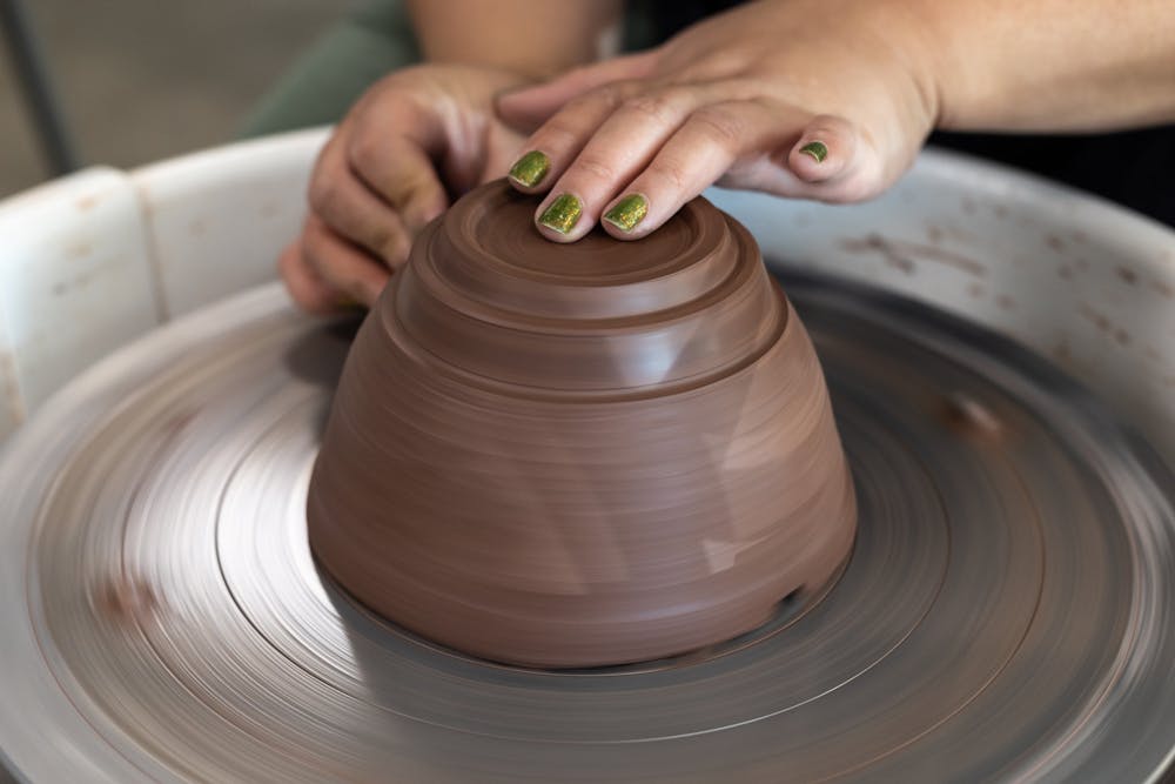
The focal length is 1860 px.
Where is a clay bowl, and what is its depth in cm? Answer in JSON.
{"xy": [581, 441], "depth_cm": 50.8}
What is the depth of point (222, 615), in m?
0.556
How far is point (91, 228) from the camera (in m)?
0.721
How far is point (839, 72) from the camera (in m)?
0.631
